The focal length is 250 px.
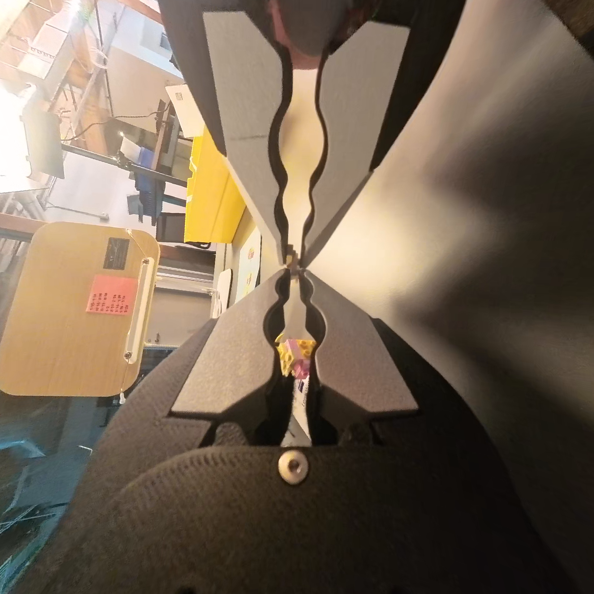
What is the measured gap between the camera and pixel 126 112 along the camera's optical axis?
486.7 cm

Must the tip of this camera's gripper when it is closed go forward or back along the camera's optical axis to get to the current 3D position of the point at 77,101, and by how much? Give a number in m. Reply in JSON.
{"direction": "forward", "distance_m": 4.277}

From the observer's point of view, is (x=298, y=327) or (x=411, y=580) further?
(x=298, y=327)

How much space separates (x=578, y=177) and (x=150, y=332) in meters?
4.433

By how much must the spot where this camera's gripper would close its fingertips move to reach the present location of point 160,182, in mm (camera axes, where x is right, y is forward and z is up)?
(-1204, 2040, 990)

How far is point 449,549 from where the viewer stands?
4.1 cm

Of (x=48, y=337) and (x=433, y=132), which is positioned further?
(x=48, y=337)

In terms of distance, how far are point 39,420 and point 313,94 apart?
6.325m

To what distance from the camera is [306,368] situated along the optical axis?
156 mm

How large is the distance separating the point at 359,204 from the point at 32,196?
4442mm

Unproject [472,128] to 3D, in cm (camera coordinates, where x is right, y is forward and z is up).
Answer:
(7.9, 11.2, 7.6)

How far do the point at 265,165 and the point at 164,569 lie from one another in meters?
0.118

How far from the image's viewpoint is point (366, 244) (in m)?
0.165

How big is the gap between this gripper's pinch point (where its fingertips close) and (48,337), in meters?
0.576

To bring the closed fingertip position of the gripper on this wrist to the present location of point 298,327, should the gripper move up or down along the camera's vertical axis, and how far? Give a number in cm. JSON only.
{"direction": "down", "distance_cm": 4.3}

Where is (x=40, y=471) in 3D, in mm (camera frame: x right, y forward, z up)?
(-4466, 4332, -3025)

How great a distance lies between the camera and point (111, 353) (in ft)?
1.595

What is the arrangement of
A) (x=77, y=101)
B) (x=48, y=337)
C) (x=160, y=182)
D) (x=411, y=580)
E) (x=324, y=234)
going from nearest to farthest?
(x=411, y=580), (x=324, y=234), (x=48, y=337), (x=160, y=182), (x=77, y=101)

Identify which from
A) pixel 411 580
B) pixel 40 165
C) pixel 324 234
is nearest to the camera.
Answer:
pixel 411 580

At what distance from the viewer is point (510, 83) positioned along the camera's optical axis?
0.101 metres

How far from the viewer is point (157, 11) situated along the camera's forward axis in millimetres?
4350

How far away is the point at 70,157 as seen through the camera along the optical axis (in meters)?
4.651

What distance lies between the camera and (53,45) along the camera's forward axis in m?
3.491

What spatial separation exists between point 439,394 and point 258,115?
112 mm

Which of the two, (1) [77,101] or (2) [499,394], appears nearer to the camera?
(2) [499,394]

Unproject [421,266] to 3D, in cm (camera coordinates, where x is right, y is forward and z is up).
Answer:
(6.3, 12.5, 1.6)
